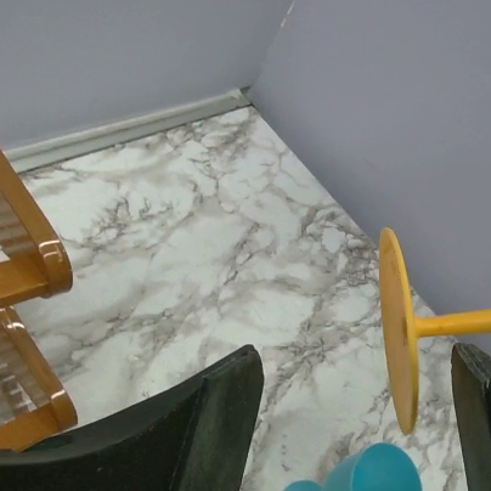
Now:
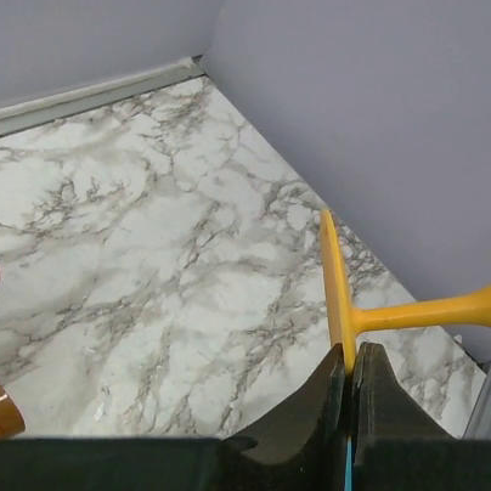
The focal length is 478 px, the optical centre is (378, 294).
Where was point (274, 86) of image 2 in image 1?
[315, 116]
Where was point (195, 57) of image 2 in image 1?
[243, 89]
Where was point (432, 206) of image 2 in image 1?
[462, 232]
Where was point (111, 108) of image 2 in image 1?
[165, 135]
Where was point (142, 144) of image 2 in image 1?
[191, 167]
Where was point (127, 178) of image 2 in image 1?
[175, 198]
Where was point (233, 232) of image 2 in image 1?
[271, 252]
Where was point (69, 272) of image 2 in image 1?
[120, 284]
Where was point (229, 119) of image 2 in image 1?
[271, 146]
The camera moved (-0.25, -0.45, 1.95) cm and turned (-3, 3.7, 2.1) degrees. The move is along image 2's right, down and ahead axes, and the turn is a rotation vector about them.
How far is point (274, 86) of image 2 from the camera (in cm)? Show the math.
Same point in image 1: (315, 116)
Lens distortion: small
Corrected for the turn = (315, 116) rotated by (3, -3.7, -2.1) degrees = (274, 88)
Disparity in y = 88 - 86 = 2 px, too small to triangulate
Depth ≈ 77.7 cm
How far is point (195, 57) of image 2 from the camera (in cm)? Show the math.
Same point in image 1: (243, 89)
Lens distortion: small
Corrected for the turn = (243, 89) rotated by (3, -3.7, -2.1) degrees = (197, 60)
Disparity in y = 60 - 57 = 3 px, too small to triangulate
Depth ≈ 79.1 cm
